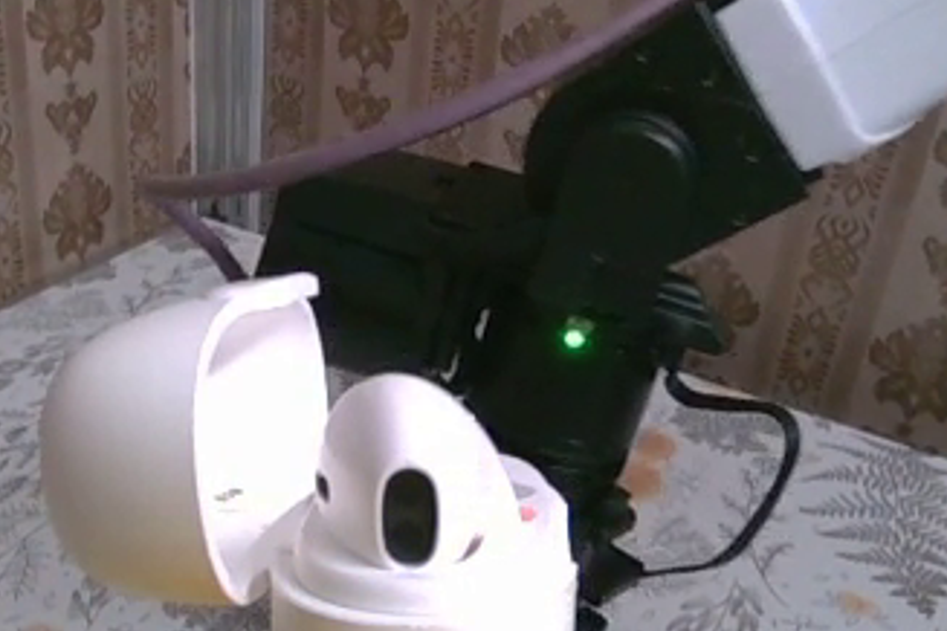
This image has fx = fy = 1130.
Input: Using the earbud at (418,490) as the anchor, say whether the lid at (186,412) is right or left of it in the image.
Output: left
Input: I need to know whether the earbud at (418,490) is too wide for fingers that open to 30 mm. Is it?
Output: no
